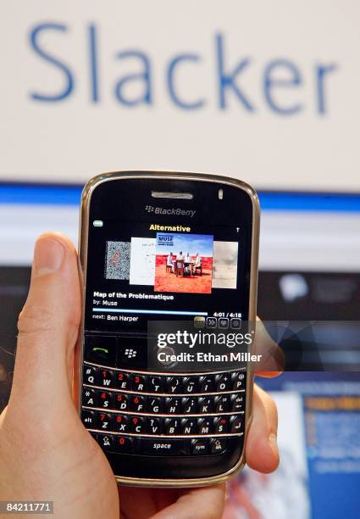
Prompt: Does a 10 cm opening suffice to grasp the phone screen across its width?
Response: Yes.

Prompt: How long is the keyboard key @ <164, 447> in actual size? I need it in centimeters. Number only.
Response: 1.8

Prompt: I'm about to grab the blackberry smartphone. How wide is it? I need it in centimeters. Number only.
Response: 6.2

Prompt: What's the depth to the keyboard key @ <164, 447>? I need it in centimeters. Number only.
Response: 35.2

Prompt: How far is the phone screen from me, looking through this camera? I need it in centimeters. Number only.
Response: 35.9

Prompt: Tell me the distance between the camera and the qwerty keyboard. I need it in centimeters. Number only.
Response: 35.4

